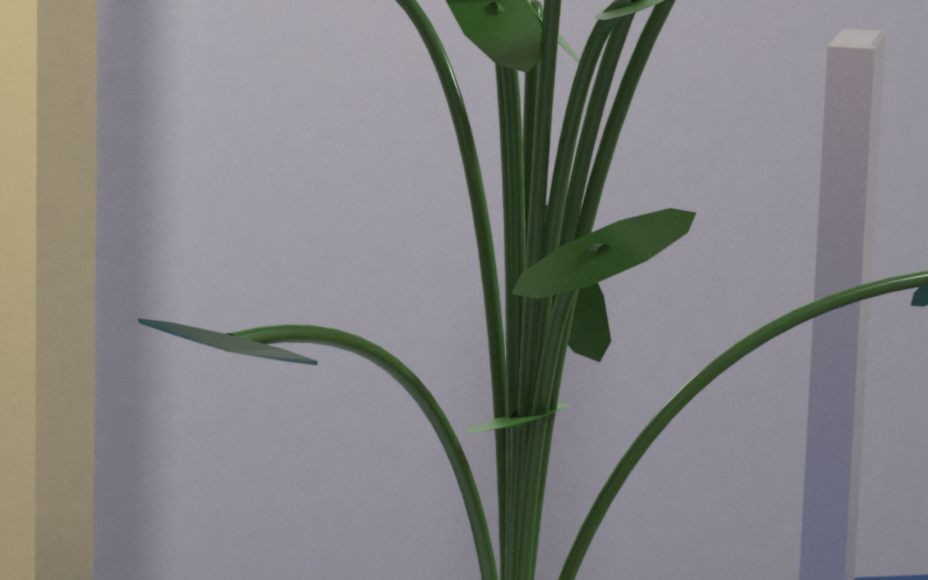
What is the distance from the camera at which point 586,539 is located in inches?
29.27

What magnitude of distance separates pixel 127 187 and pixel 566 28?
58.7 centimetres

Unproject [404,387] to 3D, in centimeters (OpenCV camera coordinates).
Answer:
(-1.3, 2.2, 68.2)

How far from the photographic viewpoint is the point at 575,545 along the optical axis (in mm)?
744

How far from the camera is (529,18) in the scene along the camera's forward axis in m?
0.700

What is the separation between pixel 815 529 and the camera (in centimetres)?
286.5

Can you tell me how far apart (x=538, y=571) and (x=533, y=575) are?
3.207 m

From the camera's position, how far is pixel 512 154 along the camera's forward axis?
71.1 cm

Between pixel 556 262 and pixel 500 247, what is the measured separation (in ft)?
10.311

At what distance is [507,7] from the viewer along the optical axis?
0.702 meters

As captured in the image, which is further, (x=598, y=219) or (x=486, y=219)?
(x=598, y=219)

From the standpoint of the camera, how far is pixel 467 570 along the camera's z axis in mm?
3902

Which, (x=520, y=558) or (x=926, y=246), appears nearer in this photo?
(x=520, y=558)

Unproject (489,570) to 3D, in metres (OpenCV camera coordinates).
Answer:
(0.006, 0.067, 0.722)

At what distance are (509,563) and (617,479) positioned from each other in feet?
0.117

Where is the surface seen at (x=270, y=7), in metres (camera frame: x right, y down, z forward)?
(-0.238, -0.346, 3.700)

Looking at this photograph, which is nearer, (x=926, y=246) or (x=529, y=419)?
(x=529, y=419)

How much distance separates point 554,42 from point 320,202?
3080 mm

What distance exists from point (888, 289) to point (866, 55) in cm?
202.2

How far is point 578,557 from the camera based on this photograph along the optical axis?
0.743m

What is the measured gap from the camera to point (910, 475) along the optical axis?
158.58 inches
